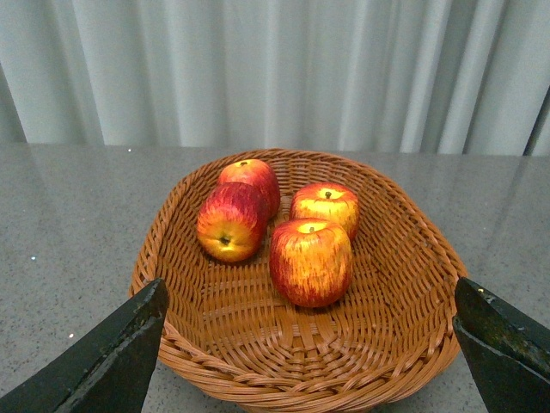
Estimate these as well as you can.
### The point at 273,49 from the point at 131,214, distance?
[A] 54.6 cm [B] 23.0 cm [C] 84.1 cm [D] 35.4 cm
[D]

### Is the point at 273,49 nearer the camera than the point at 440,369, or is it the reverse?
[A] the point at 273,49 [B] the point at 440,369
[B]

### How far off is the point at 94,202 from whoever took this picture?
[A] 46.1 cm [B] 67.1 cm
[A]

